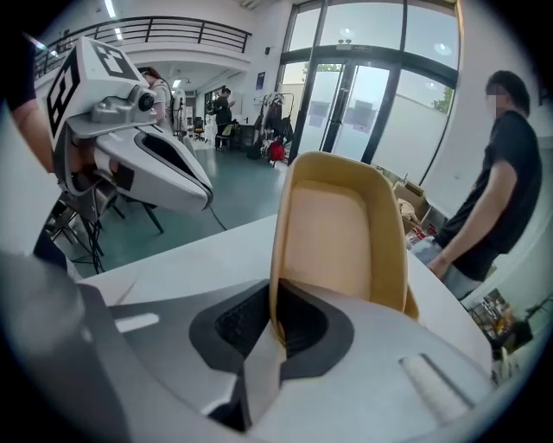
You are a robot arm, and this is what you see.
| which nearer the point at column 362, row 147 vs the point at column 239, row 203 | The point at column 239, row 203 |
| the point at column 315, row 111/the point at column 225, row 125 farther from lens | The point at column 225, row 125 |
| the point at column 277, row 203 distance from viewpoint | 5.6 feet |
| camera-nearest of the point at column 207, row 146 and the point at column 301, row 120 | The point at column 301, row 120 |
